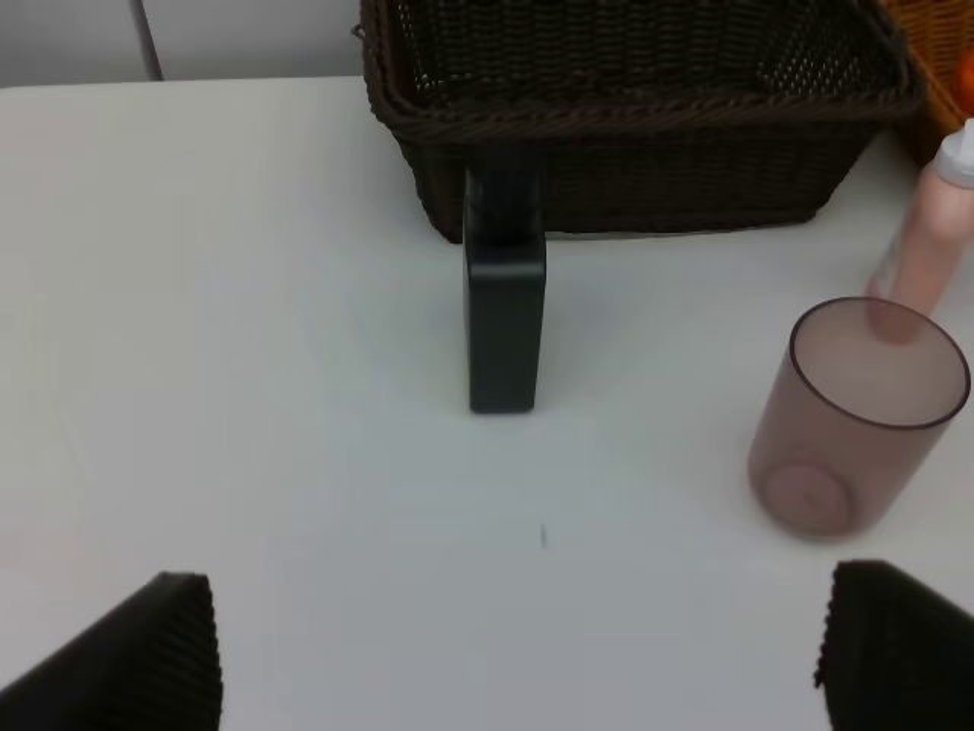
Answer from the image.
Input: To end up at the dark basket near (677, 114), should the pink bottle be nudged left or right?
Output: left
Input: Down or up: in the picture, where is the pink bottle compared with the dark basket near (677, 114)?
Output: down
